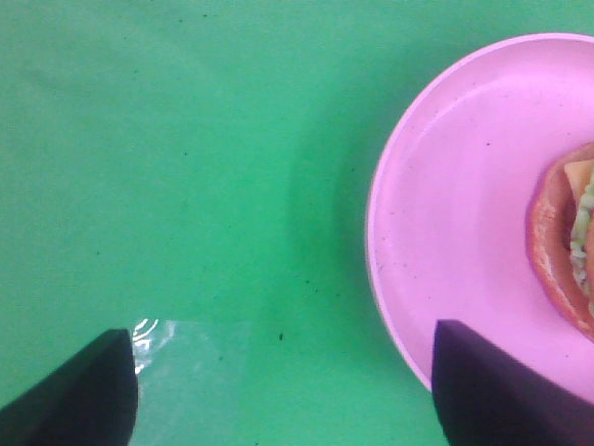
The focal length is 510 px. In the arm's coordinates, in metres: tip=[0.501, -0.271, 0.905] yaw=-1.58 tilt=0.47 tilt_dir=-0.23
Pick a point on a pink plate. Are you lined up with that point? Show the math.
Pink plate: at (466, 153)
Spot straight below the gripper: (238, 311)
Gap right in the picture ≈ 0.124 m
Gap up in the picture ≈ 0.087 m
Picture right, in the arm's axes = (cos(yaw), sin(yaw)) = (cos(-1.58), sin(-1.58)) = (-0.009, -1.000)
Picture up, in the arm's axes = (-sin(yaw), cos(yaw)) = (1.000, -0.009)
Move = gap right * picture right + gap up * picture up = 0.124 * (-0.009, -1.000) + 0.087 * (1.000, -0.009) = (0.086, -0.125) m
Target = tip + move = (0.501, -0.271) + (0.086, -0.125) = (0.587, -0.396) m
Length of the move = sqrt(0.086^2 + (-0.125)^2) = 0.152 m
Lined up (within 0.02 m)? 0.152 >= 0.02, so no
